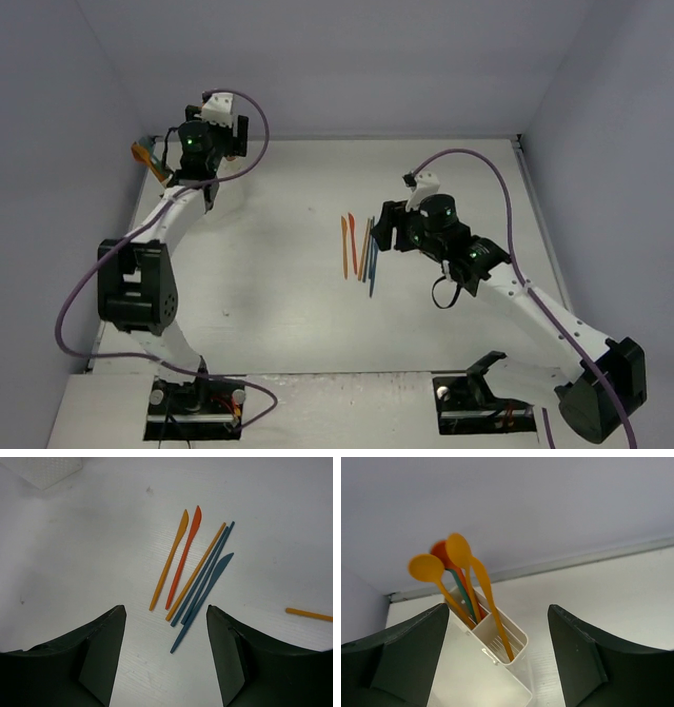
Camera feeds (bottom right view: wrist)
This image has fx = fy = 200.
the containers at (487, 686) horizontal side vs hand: left
